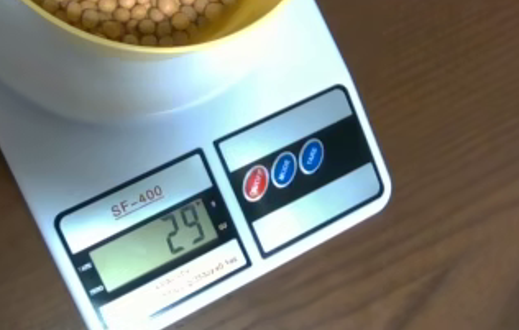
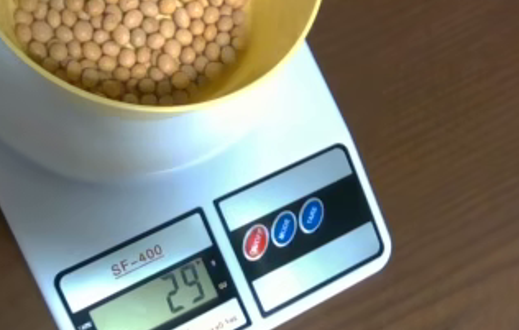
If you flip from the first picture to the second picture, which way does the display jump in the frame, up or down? down
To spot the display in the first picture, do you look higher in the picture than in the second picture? yes
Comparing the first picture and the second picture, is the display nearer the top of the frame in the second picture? no
